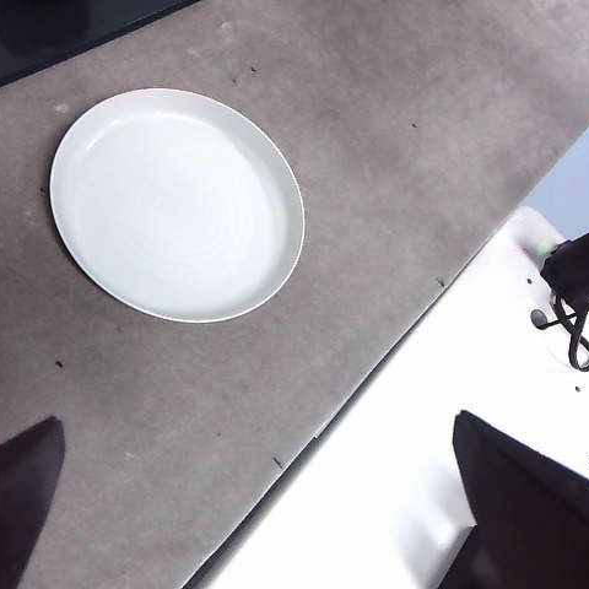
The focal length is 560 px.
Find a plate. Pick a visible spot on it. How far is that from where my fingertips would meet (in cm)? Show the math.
Where the fingertips would meet: pixel (265, 428), depth ≈ 12.3 cm
Plate: pixel (176, 201), depth ≈ 41.6 cm
Ahead = object depth − fingertip depth = 41.6 − 12.3 = 29.3 cm
Right of the fingertips ≈ -6.4 cm
Down from the fingertips ≈ -9.9 cm
Distance = √(ahead² + right² + down²) = √(29.3² + (-6.4)² + (-9.9)²) = 31.6 cm
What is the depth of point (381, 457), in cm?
41.3
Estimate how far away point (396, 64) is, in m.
0.563
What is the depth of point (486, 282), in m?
0.509
